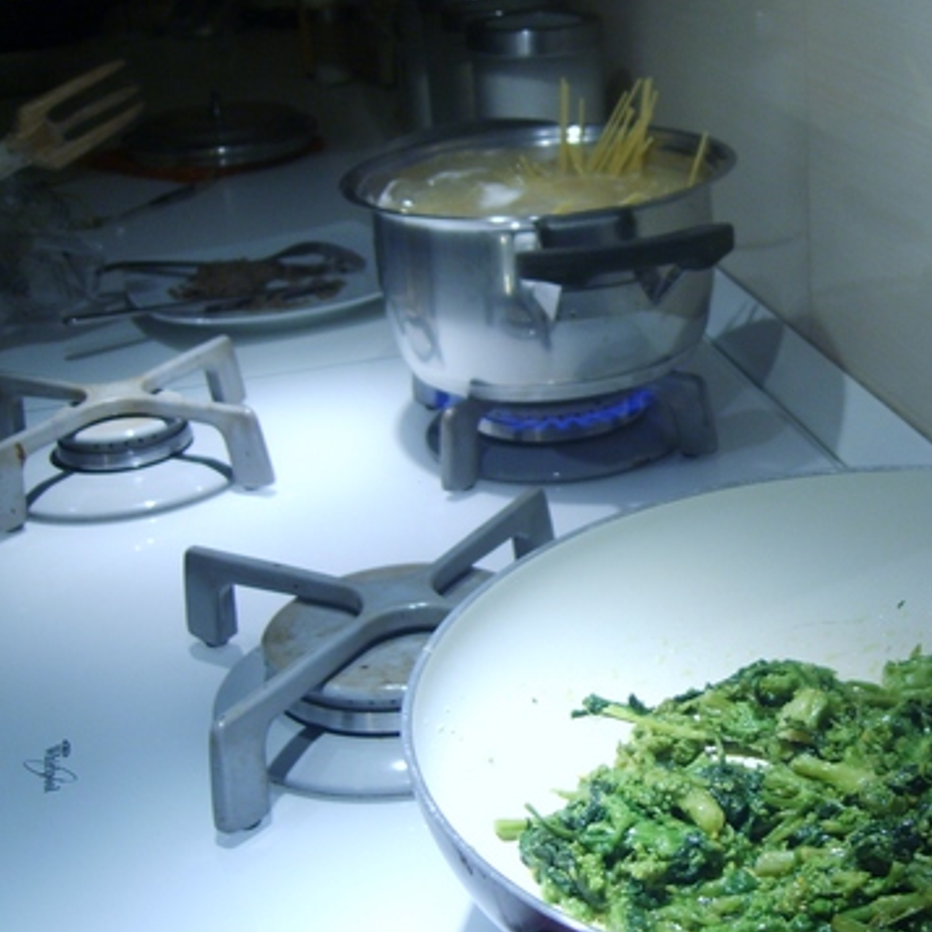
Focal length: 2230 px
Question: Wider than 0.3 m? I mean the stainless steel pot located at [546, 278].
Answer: no

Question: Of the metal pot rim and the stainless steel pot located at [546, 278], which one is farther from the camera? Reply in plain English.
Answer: Comparing the metal pot rim and the stainless steel pot located at [546, 278], the more distant object is the metal pot rim.

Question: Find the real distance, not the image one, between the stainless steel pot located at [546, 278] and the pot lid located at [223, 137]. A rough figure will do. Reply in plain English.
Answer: From the stainless steel pot located at [546, 278] to the pot lid located at [223, 137] it is 0.8 m.

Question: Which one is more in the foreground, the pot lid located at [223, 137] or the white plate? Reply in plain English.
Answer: Of the pot lid located at [223, 137] and the white plate, the lower depth value goes to the white plate.

